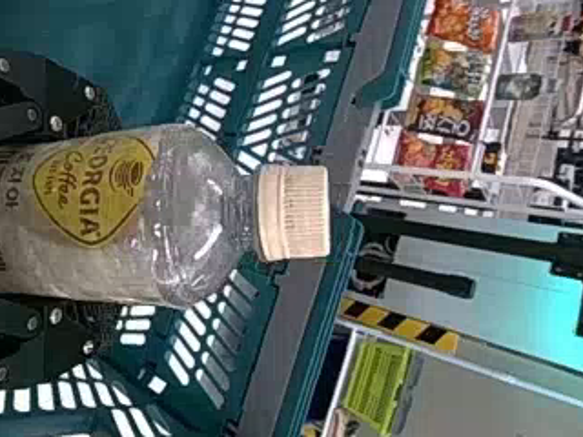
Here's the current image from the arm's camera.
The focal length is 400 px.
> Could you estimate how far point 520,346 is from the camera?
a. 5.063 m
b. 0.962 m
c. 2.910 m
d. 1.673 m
d
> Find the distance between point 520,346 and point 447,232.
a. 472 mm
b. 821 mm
b
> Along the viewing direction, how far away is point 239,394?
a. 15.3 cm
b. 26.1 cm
b
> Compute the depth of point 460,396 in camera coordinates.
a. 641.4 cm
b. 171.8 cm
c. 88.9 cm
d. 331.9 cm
b
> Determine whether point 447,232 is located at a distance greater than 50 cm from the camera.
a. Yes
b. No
a
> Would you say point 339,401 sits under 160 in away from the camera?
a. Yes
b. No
a
